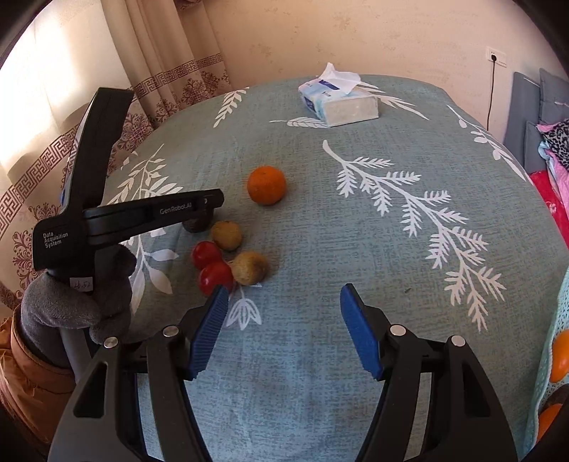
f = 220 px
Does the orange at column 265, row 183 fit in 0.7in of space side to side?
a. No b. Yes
a. No
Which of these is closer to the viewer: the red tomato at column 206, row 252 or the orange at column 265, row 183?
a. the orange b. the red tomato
b. the red tomato
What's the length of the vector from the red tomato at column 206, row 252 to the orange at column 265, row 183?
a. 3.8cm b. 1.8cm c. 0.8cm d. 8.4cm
d. 8.4cm
